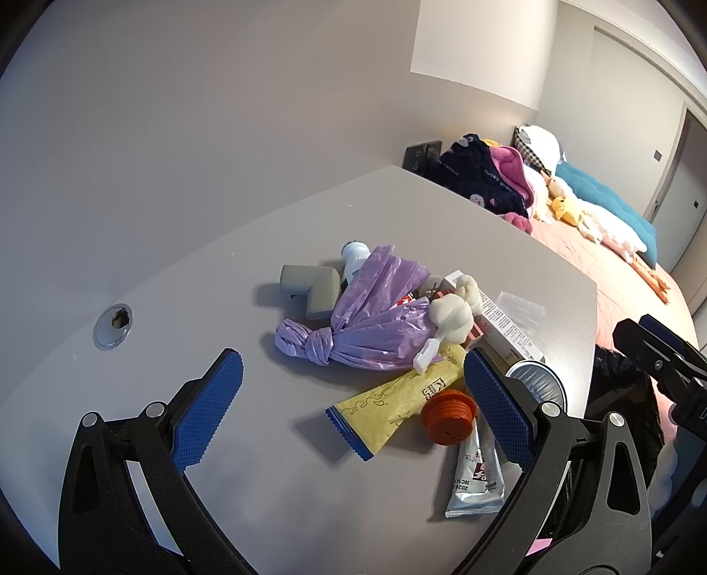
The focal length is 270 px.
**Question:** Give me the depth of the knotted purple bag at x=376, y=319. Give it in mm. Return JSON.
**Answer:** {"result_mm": 220}

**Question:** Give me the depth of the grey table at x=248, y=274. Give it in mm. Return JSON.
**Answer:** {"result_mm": 301}

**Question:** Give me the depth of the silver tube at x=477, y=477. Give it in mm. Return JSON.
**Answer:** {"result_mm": 153}

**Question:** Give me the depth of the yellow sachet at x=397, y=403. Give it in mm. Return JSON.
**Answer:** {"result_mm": 185}

